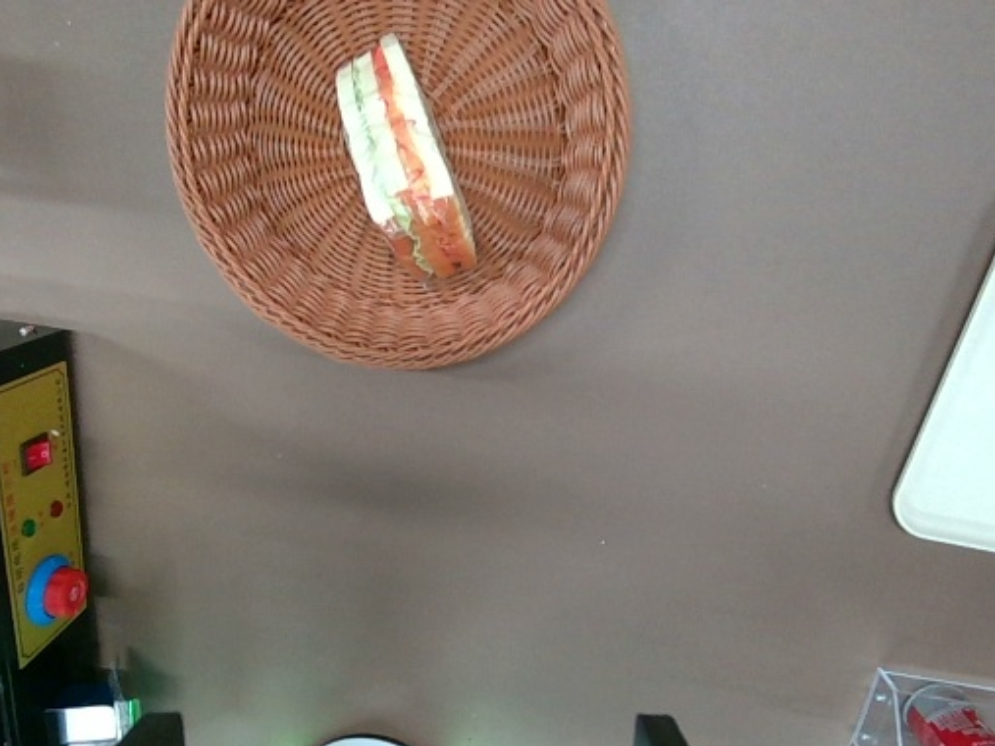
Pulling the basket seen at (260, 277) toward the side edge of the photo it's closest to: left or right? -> left
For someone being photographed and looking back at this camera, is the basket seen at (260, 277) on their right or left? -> right
